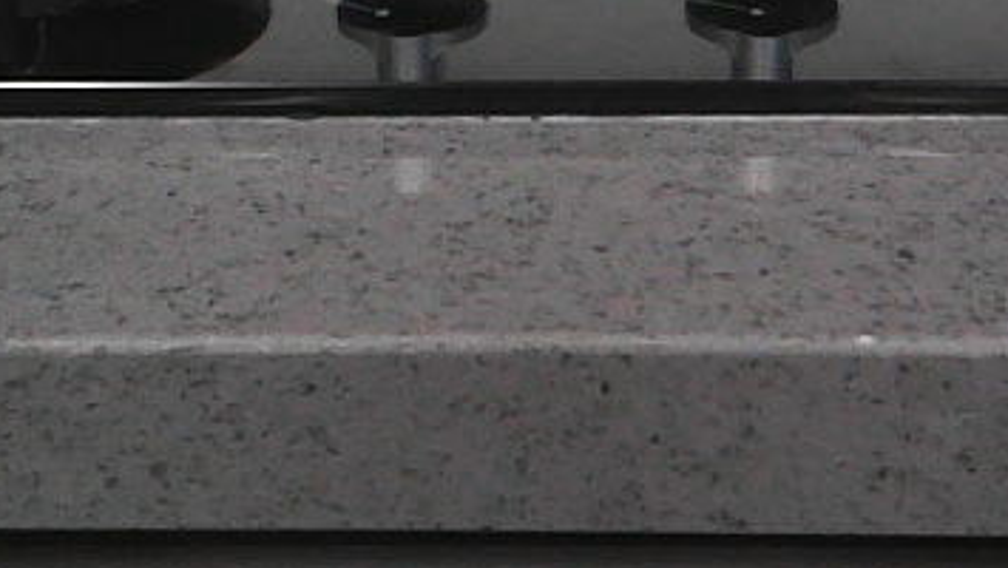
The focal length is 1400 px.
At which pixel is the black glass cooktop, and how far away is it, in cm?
(569, 7), 85.2 cm
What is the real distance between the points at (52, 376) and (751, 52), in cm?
19.3
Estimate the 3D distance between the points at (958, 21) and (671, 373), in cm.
65.2
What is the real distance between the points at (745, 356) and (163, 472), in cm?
10.3
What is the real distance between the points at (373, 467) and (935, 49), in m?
0.67
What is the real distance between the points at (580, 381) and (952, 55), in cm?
66.3
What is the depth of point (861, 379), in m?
0.23
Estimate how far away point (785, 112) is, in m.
0.31
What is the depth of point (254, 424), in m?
0.24
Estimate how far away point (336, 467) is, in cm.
24.3
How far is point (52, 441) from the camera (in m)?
0.24
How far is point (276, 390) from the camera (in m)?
0.24
